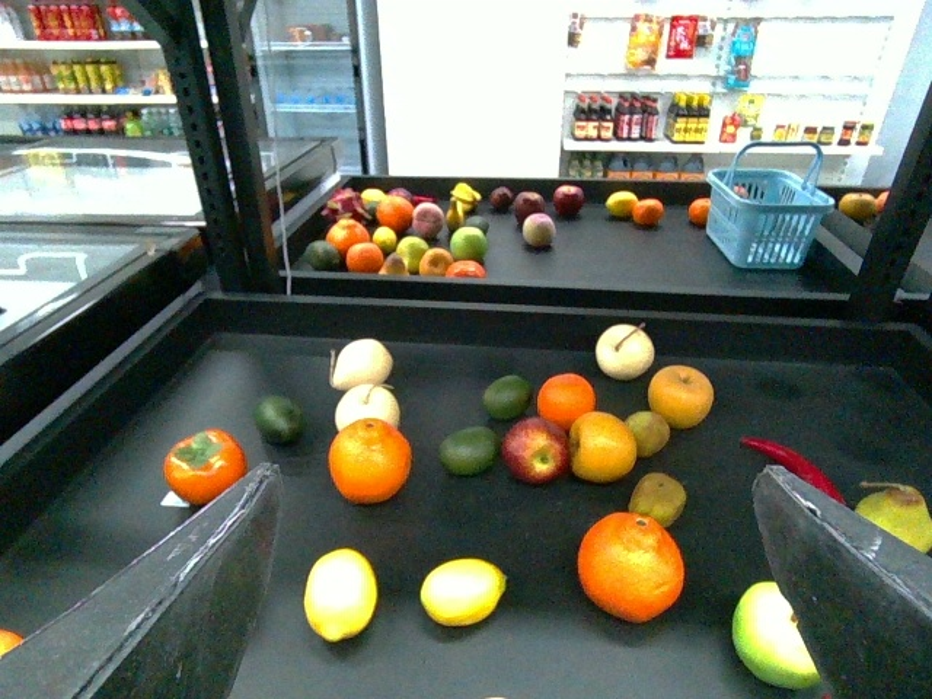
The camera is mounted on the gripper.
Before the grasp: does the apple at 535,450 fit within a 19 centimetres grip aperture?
yes
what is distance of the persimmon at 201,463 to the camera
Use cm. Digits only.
67.0
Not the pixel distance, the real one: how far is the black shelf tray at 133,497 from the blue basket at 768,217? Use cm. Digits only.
126.5
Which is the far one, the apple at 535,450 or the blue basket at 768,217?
blue basket
